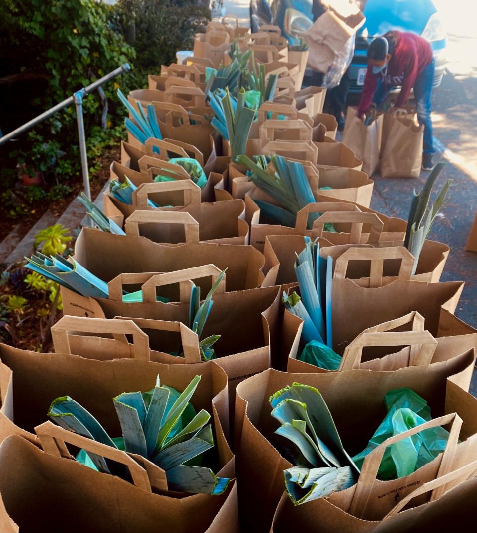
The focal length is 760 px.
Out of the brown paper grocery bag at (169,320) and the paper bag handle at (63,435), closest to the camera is the paper bag handle.
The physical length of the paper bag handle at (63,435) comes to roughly 0.160 meters.
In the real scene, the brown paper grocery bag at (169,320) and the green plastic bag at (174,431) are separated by 0.163 meters, point to point.
